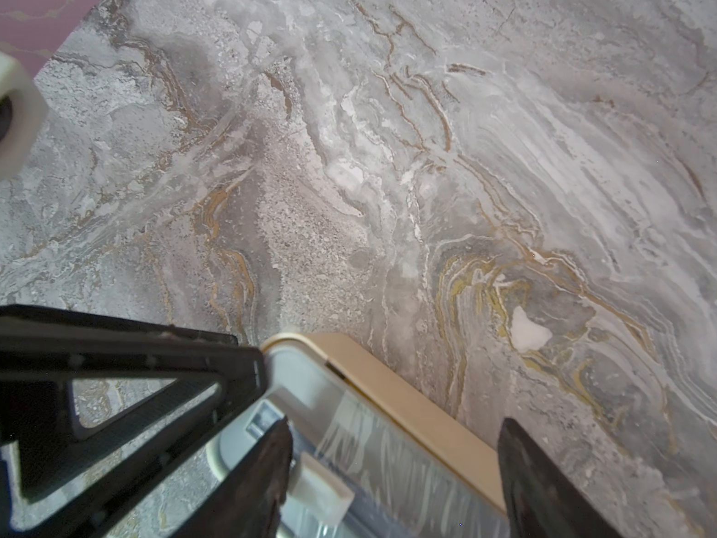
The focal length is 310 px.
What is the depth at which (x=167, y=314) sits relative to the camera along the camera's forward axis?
0.20 metres

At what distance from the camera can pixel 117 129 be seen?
0.23 metres

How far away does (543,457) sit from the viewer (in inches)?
2.99

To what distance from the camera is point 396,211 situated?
17.4 centimetres

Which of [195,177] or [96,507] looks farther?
[195,177]

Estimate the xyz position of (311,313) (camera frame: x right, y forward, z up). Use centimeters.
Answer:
(-2.5, 17.7, -2.3)

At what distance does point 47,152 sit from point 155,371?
0.795 feet

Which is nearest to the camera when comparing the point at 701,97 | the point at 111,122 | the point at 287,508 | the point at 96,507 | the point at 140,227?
the point at 96,507

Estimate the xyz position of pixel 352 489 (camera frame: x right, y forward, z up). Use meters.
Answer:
(-0.001, 0.102, -0.066)

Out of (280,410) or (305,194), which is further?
(305,194)

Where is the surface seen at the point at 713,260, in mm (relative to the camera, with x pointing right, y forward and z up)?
(174, 133, 4)

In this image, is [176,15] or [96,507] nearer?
[96,507]

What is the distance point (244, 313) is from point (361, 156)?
0.358ft

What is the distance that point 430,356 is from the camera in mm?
158

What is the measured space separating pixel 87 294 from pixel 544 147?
11.29 inches

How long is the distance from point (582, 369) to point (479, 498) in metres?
0.09

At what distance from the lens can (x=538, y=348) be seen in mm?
146

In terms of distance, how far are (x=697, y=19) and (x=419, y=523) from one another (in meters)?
0.27

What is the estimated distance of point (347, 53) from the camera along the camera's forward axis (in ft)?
0.65

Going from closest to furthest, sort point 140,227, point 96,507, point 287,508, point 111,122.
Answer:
1. point 96,507
2. point 287,508
3. point 140,227
4. point 111,122

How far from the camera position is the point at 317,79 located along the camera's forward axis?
0.20 m

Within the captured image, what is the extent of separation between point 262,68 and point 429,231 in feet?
0.50

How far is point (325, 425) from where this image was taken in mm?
106
